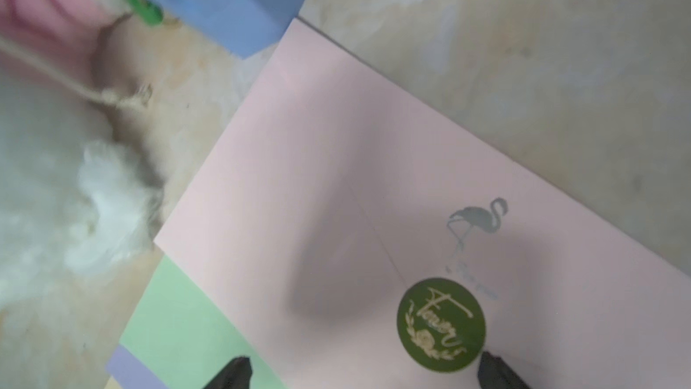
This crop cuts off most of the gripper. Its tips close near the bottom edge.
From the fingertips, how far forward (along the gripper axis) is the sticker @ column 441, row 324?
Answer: 1.3 cm.
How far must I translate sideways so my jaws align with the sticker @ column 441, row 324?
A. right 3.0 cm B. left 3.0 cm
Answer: A. right 3.0 cm
